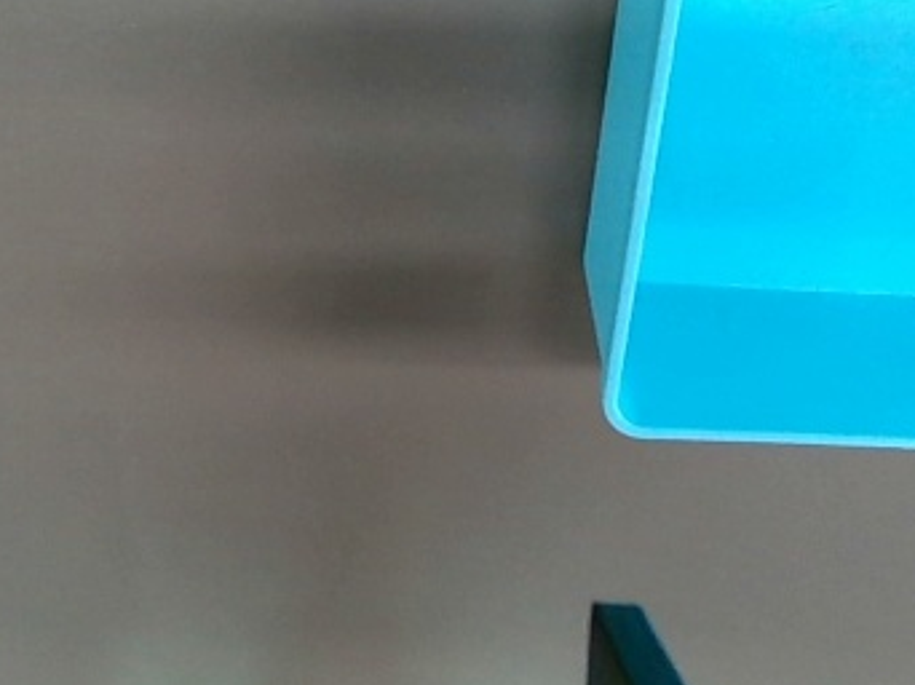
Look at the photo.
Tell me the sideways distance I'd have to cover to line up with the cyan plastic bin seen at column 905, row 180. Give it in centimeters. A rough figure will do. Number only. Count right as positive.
+22
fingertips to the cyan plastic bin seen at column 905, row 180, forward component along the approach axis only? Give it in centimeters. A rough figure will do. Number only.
24
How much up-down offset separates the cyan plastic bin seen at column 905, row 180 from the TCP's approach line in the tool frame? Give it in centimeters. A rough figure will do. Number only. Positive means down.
-6
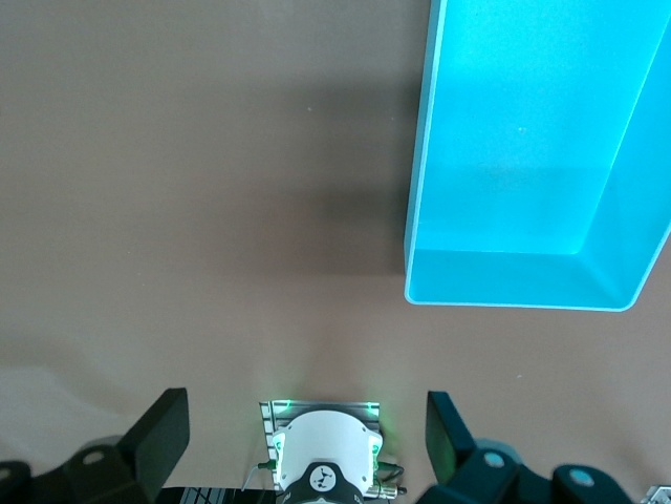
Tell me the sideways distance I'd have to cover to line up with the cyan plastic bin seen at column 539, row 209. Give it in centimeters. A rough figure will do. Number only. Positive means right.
+25
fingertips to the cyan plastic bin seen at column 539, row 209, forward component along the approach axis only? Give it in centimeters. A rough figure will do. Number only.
32
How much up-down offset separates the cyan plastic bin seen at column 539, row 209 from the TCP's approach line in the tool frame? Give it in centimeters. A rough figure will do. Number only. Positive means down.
-7
